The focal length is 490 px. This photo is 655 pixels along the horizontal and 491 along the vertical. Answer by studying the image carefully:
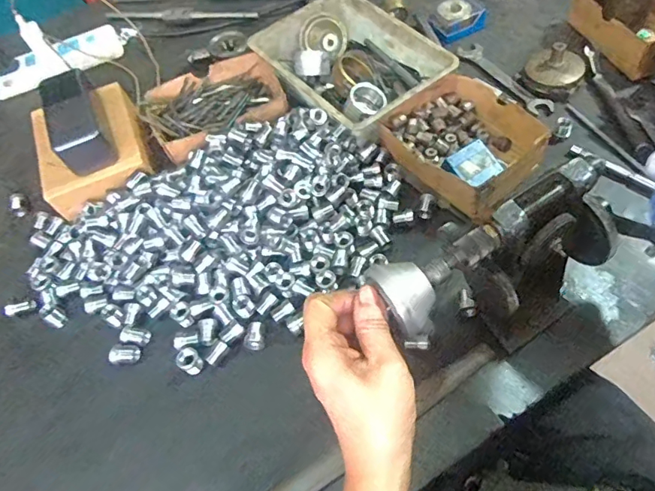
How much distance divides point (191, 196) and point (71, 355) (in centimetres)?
20.4

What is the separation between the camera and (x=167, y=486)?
0.44 metres

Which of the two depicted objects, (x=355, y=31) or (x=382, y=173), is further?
(x=355, y=31)

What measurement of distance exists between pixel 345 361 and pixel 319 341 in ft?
0.07

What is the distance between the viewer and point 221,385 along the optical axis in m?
0.48

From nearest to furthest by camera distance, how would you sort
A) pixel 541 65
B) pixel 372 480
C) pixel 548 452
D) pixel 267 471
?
pixel 372 480, pixel 267 471, pixel 548 452, pixel 541 65

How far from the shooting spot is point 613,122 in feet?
1.91

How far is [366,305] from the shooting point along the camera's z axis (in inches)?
12.06

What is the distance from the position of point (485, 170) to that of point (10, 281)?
0.57 m

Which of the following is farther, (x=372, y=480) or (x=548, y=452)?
(x=548, y=452)

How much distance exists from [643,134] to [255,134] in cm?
48.0

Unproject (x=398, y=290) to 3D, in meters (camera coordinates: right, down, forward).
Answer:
(0.045, 0.029, 0.305)

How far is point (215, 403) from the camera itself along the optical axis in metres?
0.48

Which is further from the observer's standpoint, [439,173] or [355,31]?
[355,31]

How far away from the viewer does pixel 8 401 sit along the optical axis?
0.52 meters

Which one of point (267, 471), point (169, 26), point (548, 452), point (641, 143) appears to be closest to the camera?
point (267, 471)

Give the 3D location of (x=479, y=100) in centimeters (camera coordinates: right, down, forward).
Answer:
(19.0, -18.1, 59.4)

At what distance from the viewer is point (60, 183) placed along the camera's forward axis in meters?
0.60

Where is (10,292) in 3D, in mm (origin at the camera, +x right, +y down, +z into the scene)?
(-367, 55, 600)

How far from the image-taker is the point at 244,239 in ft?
1.79

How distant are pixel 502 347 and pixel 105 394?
1.275 ft

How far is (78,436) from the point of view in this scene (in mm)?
482

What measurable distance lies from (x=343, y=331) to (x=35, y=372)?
0.38 meters
